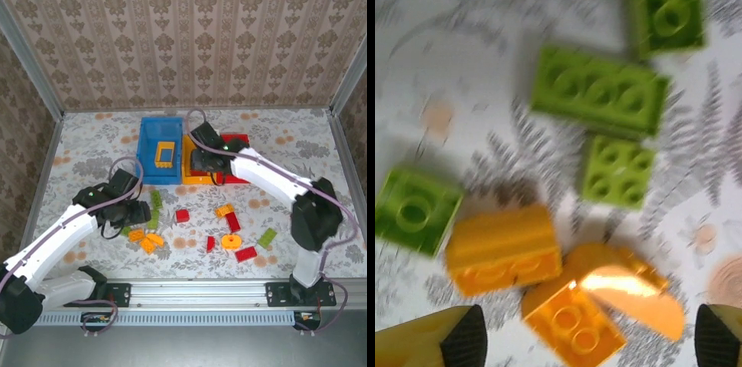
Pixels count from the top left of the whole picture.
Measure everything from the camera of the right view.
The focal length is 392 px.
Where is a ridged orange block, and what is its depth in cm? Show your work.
Position in the image: (502, 250)
Endpoints: (445, 261), (556, 238)
Size in pixels = √((556 − 445)² + (261 − 238)²) = 113 px
Actual size ≈ 4.7 cm
Distance from the camera = focal length × actual size ÷ size in pixels = 392 × 4.7 ÷ 113 = 16.3 cm
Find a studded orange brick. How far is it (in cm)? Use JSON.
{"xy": [572, 326], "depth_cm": 19.1}
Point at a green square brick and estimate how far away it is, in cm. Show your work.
Position in the image: (617, 171)
Endpoints: (585, 166), (649, 180)
Size in pixels = √((649 − 585)² + (180 − 166)²) = 66 px
Actual size ≈ 3.2 cm
Distance from the camera = focal length × actual size ÷ size in pixels = 392 × 3.2 ÷ 66 = 19.0 cm
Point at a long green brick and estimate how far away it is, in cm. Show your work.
Position in the image: (600, 89)
Endpoints: (535, 75), (663, 110)
Size in pixels = √((663 − 535)² + (110 − 75)²) = 133 px
Actual size ≈ 6.4 cm
Distance from the camera = focal length × actual size ÷ size in pixels = 392 × 6.4 ÷ 133 = 18.9 cm
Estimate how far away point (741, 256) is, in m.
0.230
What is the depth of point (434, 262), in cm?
19.3
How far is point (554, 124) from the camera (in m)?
0.193
